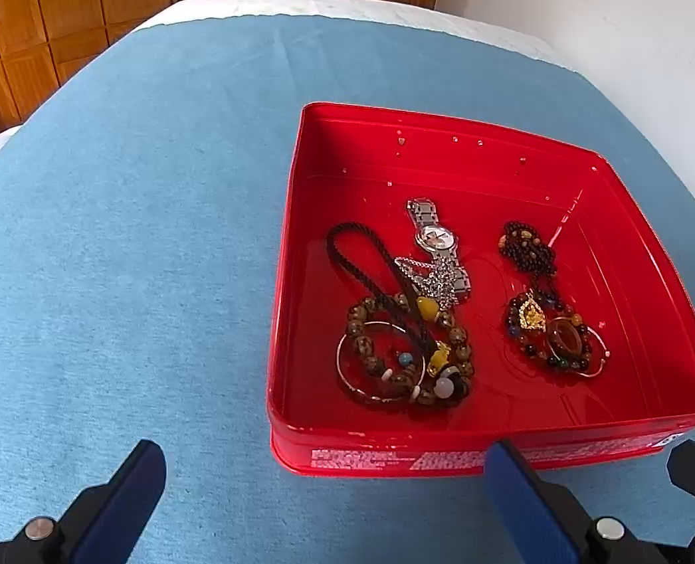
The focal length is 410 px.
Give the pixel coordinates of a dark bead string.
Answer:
(526,248)

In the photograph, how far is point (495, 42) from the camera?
0.745 meters

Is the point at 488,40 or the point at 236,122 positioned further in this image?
the point at 488,40

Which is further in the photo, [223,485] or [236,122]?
[236,122]

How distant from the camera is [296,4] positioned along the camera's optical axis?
73.6 centimetres

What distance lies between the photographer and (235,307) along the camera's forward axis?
0.765ft

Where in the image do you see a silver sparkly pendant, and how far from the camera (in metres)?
(433, 278), 0.252 metres

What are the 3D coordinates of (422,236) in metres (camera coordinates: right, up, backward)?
(0.051, 0.032, -0.274)

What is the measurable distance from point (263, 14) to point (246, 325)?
71.4 centimetres

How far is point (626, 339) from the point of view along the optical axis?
0.244 m

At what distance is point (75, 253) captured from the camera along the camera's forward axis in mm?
249

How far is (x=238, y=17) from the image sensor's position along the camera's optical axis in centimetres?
64.7

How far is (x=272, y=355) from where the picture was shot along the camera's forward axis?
0.468 ft

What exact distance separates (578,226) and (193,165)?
1.088 ft

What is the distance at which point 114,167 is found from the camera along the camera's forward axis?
31.4 centimetres

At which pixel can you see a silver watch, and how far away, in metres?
(433, 235), 0.275 metres

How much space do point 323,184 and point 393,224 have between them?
2.47 inches

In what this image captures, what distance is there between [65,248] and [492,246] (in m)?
0.317

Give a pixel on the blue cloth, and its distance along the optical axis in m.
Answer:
(91, 298), 0.226 m

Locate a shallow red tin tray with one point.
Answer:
(669, 291)

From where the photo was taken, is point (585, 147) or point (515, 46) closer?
point (585, 147)

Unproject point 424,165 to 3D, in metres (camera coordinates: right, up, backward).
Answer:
(0.060, 0.091, -0.306)
